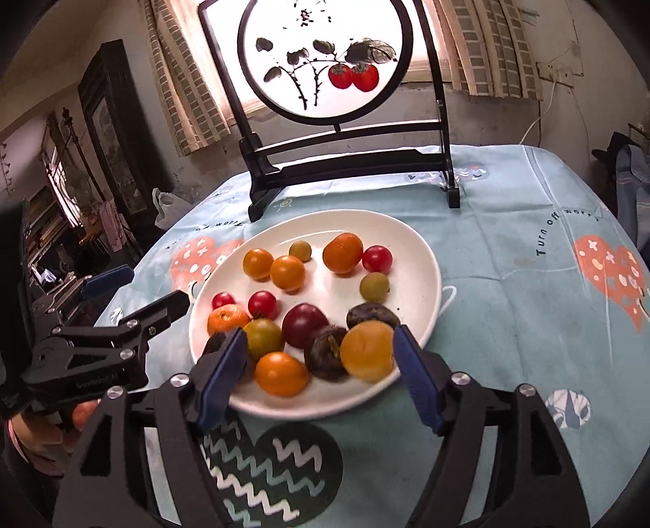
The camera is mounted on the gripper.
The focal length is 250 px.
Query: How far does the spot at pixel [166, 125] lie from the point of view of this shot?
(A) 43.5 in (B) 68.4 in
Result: A
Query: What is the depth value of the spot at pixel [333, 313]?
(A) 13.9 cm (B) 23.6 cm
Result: B
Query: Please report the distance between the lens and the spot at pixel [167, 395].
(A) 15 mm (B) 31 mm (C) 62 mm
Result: C
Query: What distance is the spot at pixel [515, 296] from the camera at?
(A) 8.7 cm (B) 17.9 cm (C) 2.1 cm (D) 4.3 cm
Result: B
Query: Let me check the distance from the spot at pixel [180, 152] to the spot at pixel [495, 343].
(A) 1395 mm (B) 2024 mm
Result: A
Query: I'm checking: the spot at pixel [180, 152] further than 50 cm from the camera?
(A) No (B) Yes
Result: B
